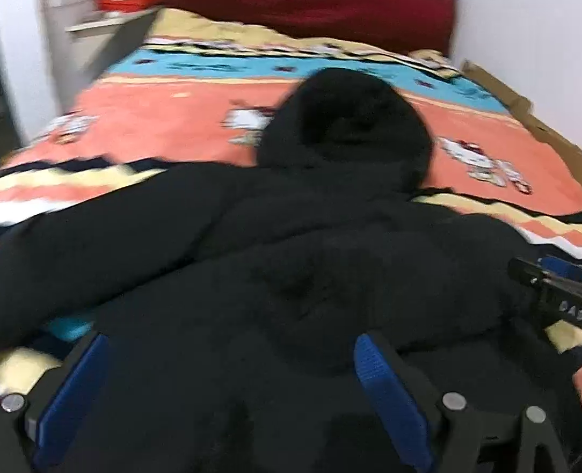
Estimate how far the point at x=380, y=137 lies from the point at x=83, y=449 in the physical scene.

24.4 in.

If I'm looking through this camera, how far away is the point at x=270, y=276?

13.0 in.

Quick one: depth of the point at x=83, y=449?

6.3 in.

